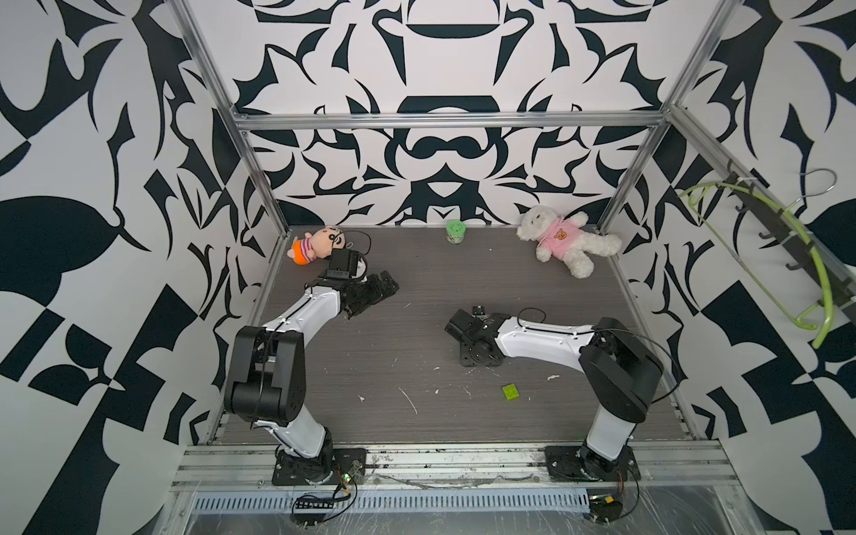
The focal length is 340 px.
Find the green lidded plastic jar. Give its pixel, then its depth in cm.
(455, 228), 115.5 cm
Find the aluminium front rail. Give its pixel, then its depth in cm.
(675, 467), 77.1 cm
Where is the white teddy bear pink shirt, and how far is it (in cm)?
(562, 239), 108.9 cm
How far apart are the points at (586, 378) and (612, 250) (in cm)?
67.1
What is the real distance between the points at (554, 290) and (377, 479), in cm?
71.0
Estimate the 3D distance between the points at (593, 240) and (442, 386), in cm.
64.6
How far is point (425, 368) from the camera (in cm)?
90.3
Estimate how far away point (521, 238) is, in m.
1.185
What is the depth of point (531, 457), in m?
0.773
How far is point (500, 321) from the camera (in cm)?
66.3
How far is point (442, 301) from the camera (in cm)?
103.3
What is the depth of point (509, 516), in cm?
70.1
